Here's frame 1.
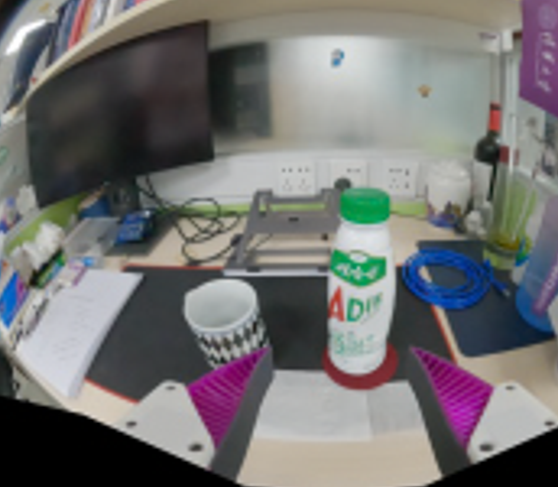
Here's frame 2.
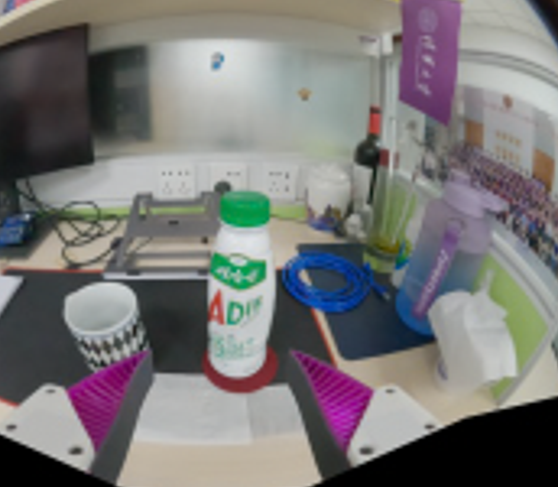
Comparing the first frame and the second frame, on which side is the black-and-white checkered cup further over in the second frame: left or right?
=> left
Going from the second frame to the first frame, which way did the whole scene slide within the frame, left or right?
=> right
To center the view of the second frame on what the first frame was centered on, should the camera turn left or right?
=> left
